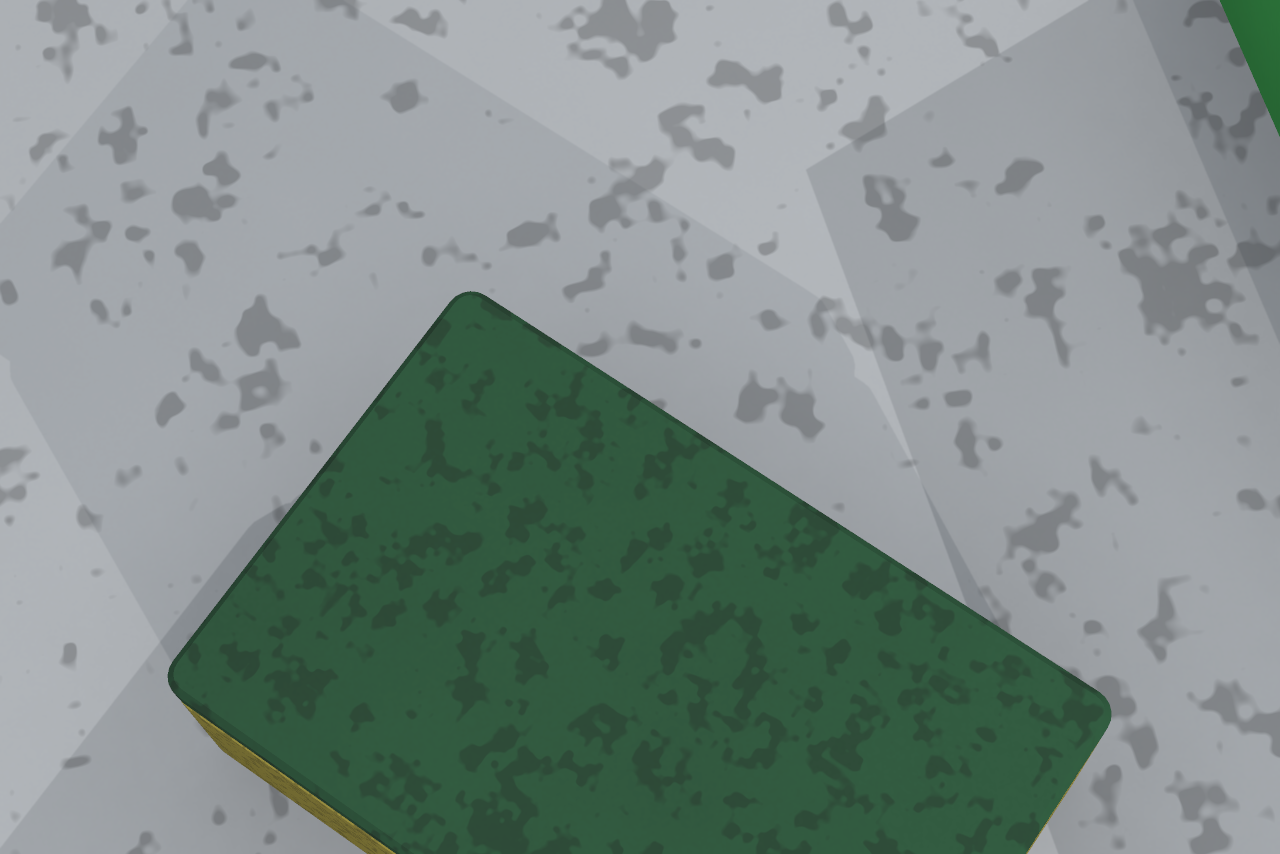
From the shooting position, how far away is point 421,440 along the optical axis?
1.199 ft

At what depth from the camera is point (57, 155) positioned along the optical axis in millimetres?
425

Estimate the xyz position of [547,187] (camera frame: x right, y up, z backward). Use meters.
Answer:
(-0.015, 0.039, -0.420)

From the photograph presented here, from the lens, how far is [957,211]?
16.40 inches

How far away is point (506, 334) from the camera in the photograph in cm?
37.1

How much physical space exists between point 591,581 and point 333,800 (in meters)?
0.046

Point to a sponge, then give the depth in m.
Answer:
[610,641], 0.355 m

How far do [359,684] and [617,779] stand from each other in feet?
0.123

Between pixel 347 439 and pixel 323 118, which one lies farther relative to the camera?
pixel 323 118

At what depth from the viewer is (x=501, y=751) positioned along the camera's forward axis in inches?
13.80

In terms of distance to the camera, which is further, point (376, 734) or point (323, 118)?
point (323, 118)

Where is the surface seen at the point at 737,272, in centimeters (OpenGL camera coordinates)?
(1.5, 2.5, -41.4)

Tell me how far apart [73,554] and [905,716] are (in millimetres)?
135

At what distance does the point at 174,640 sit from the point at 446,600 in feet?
0.196

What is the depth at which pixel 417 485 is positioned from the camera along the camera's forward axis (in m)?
0.363

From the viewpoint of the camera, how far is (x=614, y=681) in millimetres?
353

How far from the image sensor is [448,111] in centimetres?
42.5
